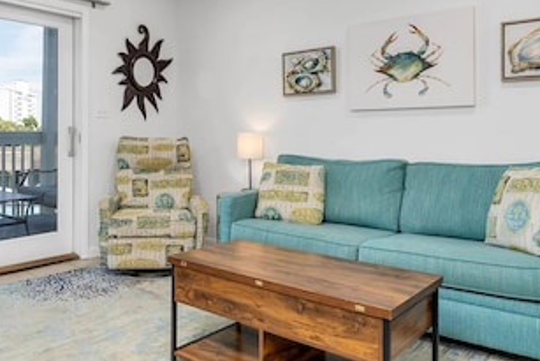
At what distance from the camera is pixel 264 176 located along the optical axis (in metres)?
3.86

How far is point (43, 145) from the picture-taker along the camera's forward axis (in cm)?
408

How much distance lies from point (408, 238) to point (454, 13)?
5.09 ft

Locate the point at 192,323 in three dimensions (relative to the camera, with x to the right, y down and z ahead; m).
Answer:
(-0.47, 0.82, 2.99)

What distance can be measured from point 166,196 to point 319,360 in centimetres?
211

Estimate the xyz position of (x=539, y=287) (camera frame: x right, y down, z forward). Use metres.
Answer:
(1.19, 0.47, 2.53)

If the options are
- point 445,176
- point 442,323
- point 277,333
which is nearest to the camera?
point 277,333

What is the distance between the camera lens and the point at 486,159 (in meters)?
3.48

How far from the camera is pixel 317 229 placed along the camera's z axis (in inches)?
132

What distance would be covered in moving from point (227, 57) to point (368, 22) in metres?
1.39

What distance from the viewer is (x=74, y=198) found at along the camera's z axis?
431 centimetres

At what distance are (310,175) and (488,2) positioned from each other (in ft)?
5.27

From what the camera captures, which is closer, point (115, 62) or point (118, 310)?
point (118, 310)

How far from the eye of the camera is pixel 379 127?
3890 mm

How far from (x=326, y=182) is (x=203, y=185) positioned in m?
1.65

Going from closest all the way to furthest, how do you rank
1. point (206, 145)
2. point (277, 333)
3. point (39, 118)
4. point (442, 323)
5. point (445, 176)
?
point (277, 333) < point (442, 323) < point (445, 176) < point (39, 118) < point (206, 145)

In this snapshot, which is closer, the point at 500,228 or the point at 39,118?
the point at 500,228

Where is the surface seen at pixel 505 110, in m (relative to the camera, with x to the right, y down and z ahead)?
(1.46, -0.46, 3.40)

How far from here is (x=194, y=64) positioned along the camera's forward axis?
492 centimetres

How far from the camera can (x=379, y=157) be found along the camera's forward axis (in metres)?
3.90

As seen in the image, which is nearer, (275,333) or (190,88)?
(275,333)

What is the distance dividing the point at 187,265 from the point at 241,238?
1208 mm

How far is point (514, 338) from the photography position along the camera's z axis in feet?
8.60
